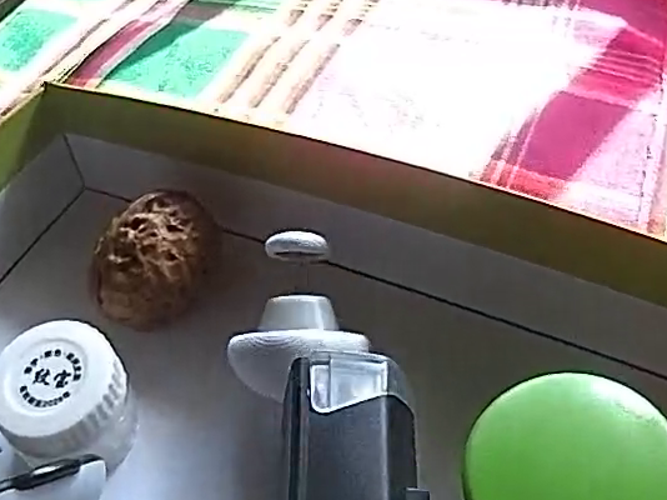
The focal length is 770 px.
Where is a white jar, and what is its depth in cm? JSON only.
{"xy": [60, 400], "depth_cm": 13.3}
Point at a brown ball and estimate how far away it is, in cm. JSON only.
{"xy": [158, 254], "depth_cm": 14.7}
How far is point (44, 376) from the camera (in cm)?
13.6
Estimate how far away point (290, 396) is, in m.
0.121
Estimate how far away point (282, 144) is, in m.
0.148
